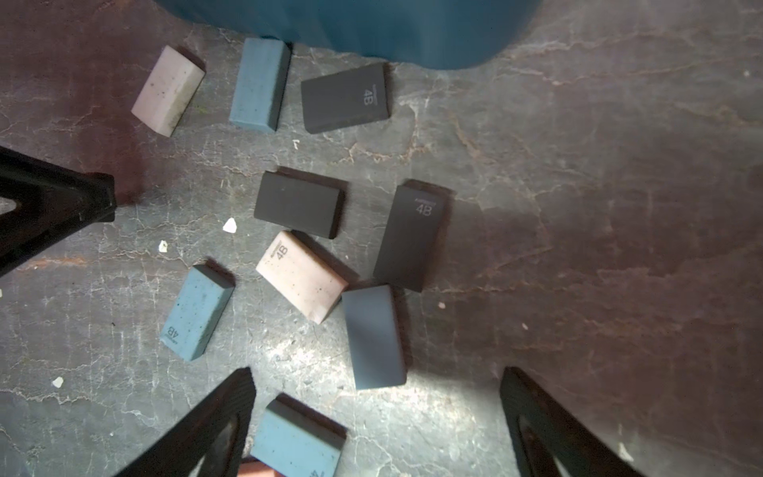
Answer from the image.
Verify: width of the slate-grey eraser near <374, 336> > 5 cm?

No

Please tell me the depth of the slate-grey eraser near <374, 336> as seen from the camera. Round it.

~5 in

